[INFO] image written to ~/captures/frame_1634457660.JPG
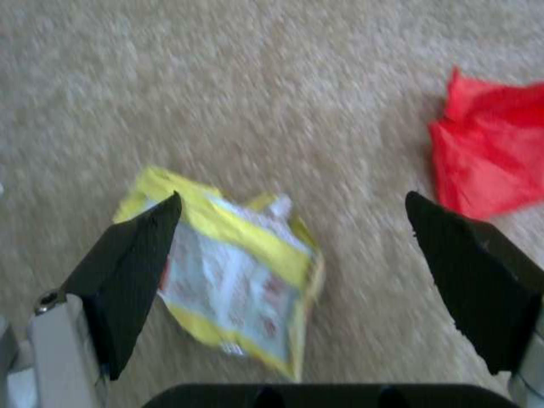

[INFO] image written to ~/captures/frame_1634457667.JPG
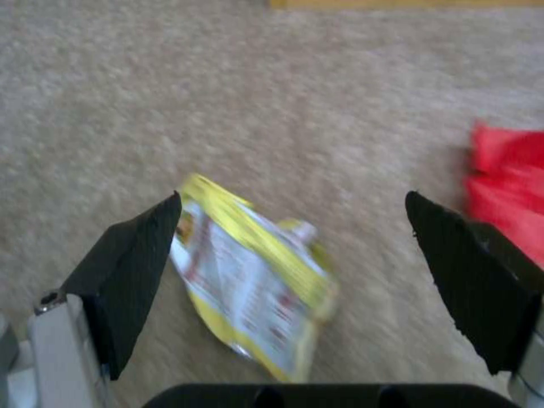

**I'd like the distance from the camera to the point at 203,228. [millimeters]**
150mm.

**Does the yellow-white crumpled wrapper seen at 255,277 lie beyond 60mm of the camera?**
Yes.

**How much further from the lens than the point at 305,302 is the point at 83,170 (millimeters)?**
51mm.

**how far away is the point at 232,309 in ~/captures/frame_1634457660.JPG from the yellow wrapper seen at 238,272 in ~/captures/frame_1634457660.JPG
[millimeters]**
13mm.

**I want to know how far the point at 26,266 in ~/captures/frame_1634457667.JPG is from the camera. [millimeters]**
155mm.

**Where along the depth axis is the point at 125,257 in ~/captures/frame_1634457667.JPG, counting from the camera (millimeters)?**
80mm.

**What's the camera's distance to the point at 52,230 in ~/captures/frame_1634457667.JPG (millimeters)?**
166mm.

